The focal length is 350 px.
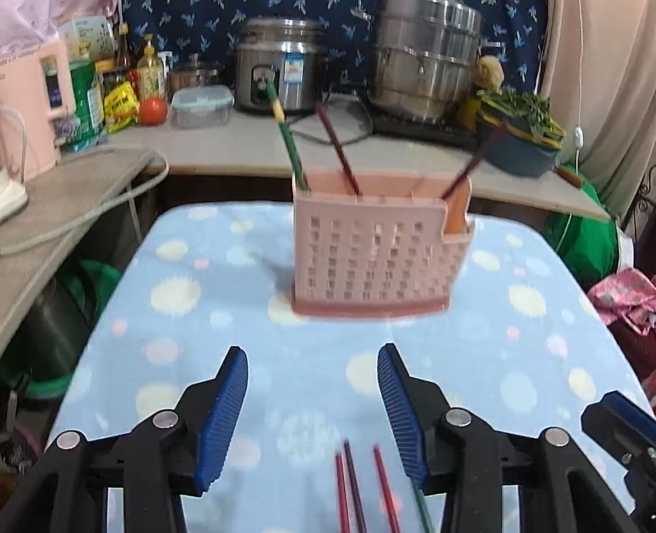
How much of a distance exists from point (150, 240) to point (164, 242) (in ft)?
0.084

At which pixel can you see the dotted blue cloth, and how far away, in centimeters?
[507, 347], 35.3 centimeters

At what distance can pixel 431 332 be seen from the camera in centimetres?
36.7

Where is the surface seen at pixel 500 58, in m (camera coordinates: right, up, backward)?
(0.577, 0.677, -0.880)

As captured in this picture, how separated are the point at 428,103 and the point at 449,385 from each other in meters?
0.654

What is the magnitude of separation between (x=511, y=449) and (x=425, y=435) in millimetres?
24

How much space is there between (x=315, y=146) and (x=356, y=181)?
1.230ft

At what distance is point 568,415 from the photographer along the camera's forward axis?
280 millimetres

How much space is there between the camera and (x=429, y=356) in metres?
0.341

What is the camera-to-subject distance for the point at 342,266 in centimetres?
33.3

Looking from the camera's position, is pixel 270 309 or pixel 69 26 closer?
pixel 270 309

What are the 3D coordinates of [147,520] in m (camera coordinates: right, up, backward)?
(-0.032, -0.046, -0.043)

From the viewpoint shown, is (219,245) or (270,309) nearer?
(270,309)

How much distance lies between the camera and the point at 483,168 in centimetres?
72.3

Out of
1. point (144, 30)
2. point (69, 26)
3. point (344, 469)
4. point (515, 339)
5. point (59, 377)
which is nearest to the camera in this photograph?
point (344, 469)

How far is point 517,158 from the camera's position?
27.18 inches

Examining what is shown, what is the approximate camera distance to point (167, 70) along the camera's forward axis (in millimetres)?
862

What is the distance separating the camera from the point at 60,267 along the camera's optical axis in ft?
1.571
